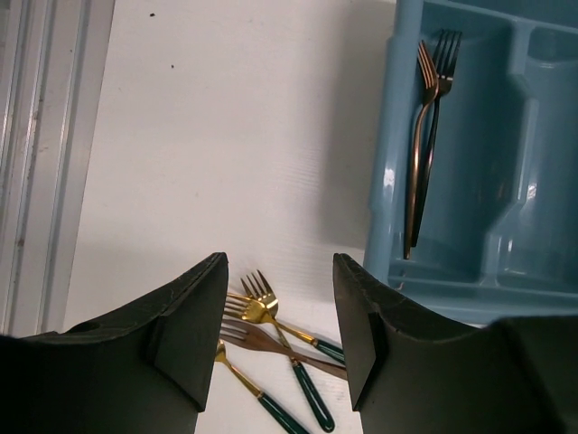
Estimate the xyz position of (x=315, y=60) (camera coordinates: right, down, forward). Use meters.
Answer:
(0.024, -0.163, 0.354)

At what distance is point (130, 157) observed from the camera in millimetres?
333

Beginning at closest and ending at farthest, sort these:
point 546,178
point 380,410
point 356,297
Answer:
point 380,410, point 356,297, point 546,178

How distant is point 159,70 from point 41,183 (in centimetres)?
15.8

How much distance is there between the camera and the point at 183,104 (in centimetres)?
33.8

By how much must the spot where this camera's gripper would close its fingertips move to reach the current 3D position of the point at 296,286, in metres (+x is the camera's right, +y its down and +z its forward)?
(0.011, 0.049, 0.210)

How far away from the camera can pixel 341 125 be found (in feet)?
1.180

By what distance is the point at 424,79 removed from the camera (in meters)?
0.356

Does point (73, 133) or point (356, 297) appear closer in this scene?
point (356, 297)

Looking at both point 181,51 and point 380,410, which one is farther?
point 181,51

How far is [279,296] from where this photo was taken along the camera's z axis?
0.357 meters

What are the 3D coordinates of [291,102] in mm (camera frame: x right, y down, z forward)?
(0, -119, 352)

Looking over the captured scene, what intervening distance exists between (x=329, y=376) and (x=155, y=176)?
0.876 feet

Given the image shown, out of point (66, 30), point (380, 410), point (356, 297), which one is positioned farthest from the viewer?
point (66, 30)

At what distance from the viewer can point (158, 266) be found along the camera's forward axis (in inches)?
13.39

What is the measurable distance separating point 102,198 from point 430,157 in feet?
1.068

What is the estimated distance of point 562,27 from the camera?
32.7cm

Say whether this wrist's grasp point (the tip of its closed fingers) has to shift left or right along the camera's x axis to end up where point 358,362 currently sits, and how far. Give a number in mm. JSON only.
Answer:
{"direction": "right", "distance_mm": 24}

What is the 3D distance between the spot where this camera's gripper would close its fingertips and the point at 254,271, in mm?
208

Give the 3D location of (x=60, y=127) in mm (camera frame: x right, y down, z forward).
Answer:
(-223, -92, 338)

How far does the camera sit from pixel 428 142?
364mm

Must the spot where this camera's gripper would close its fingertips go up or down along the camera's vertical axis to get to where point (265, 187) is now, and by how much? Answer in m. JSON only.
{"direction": "up", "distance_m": 0.050}

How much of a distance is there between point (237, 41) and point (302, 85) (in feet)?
0.251

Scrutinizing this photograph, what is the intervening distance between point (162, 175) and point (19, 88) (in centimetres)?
16.0

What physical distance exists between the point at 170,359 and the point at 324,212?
288mm

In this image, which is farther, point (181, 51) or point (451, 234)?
point (451, 234)

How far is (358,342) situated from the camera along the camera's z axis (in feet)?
0.307
